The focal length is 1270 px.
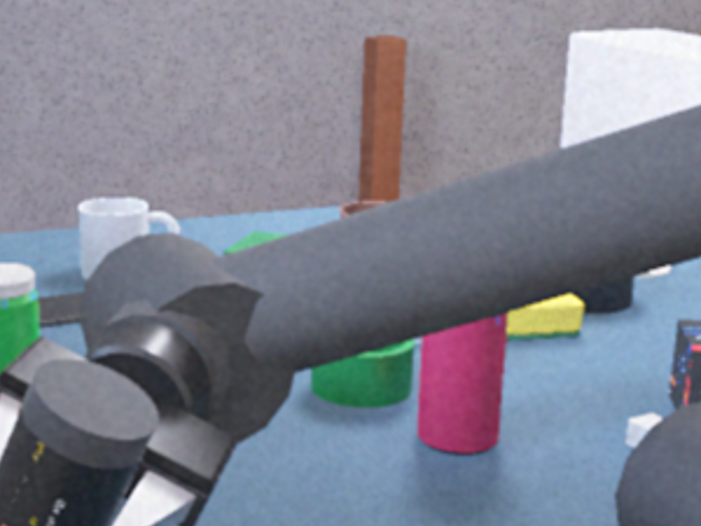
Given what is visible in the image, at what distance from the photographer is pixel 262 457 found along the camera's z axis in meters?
1.014

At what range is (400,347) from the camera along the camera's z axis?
116.7cm

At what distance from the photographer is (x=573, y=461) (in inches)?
40.76

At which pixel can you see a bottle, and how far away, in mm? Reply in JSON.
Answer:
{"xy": [50, 499], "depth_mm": 498}

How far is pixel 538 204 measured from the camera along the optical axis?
68.3cm

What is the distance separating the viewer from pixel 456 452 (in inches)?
40.56

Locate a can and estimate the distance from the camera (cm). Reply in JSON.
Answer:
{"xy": [463, 386], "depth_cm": 101.4}

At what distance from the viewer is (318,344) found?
71.0cm

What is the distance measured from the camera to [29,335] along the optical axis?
3.379ft
